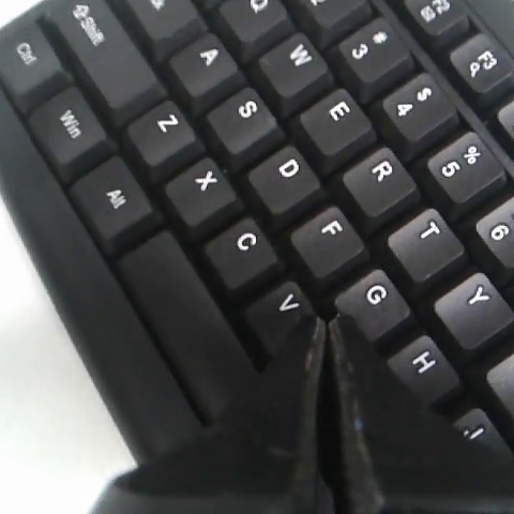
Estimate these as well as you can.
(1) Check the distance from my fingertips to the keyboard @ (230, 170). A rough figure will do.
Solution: 0.06 m
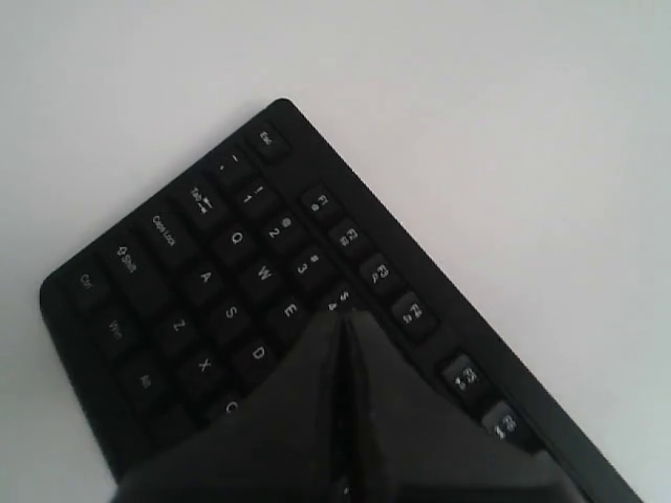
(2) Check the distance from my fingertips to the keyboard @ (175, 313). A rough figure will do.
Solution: 0.11 m
